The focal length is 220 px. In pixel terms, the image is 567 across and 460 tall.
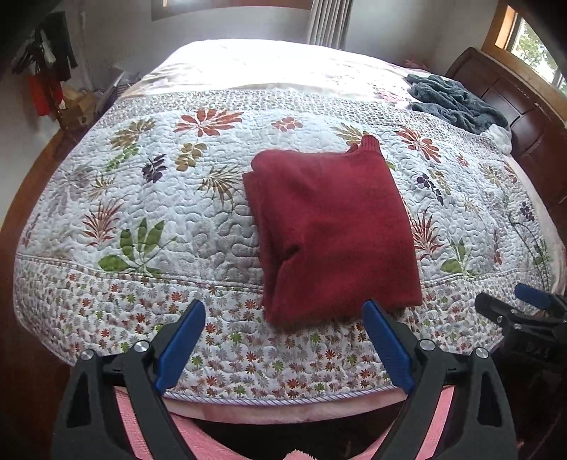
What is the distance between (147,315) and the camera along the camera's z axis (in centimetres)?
22.3

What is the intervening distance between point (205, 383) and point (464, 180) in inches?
28.78

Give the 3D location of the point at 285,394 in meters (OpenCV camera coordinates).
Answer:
(0.002, 0.179, 0.208)

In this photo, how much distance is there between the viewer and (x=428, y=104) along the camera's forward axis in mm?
652

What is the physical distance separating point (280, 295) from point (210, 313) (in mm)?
93

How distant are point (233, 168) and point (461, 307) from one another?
473 mm

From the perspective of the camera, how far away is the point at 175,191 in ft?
1.036

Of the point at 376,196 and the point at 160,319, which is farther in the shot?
the point at 376,196

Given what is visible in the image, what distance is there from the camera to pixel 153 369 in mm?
66

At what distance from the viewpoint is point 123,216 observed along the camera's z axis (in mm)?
285

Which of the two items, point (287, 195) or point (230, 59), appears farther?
point (230, 59)

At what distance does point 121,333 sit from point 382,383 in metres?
0.342

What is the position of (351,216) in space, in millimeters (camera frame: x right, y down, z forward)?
(91, -33, 281)

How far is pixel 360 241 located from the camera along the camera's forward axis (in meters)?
0.264

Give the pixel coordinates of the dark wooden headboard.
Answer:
[524, 117]

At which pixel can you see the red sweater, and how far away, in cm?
(329, 230), 26.8 cm

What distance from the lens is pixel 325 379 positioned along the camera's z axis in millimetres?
221

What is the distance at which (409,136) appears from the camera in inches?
19.43

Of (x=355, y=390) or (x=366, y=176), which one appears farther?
(x=366, y=176)
